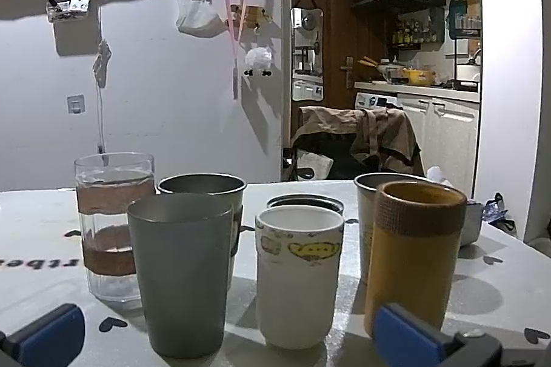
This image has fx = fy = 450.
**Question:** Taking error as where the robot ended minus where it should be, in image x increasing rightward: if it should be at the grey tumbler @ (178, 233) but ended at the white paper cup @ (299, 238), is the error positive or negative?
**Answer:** positive

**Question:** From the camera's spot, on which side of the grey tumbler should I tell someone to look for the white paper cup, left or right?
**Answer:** right

